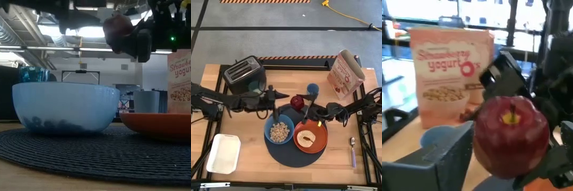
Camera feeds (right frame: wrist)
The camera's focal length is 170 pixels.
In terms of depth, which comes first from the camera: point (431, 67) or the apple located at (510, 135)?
the apple located at (510, 135)
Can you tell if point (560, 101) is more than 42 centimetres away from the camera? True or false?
false
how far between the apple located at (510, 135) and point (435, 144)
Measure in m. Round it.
0.06 metres
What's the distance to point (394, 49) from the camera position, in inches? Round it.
153 inches
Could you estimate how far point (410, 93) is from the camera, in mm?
2663 millimetres
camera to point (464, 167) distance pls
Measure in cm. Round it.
9 centimetres
